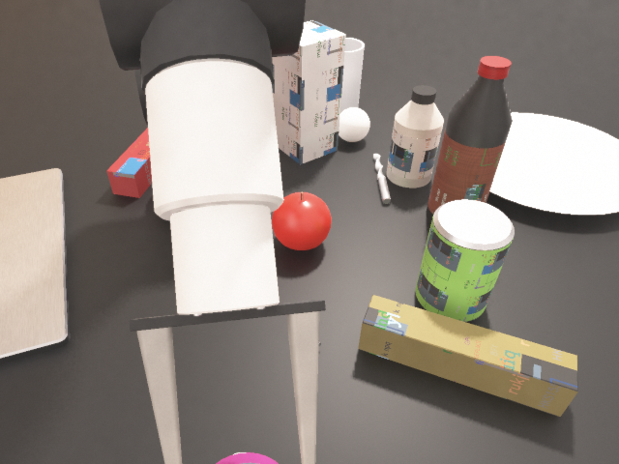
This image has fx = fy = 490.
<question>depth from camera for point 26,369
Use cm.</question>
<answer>46.1cm</answer>
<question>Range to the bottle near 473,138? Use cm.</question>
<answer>54.9cm</answer>
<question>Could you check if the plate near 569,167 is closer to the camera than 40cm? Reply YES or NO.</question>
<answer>NO</answer>
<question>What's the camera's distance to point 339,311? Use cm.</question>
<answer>53.1cm</answer>
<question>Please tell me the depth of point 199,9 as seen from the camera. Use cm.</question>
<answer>25.2cm</answer>
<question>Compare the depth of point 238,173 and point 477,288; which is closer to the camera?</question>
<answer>point 238,173</answer>
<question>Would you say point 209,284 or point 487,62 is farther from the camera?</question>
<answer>point 487,62</answer>
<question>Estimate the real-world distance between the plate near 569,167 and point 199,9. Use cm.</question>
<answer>66.0cm</answer>
